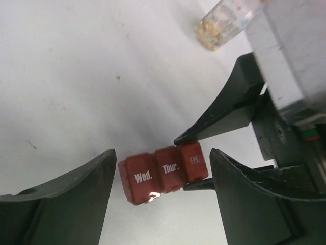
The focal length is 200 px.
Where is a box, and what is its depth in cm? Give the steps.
Position in the image: (163, 171)
Edges: (166, 147), (176, 190)
Apparent span = sqrt((176 - 166)^2 + (190 - 147)^2) = 44 px
Real span: about 4.1 cm
Depth = focal length * real span / apparent span = 200 * 4.1 / 44 = 18.6 cm
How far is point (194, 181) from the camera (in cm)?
19.1
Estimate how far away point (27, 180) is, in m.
0.15
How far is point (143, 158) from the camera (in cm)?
17.8
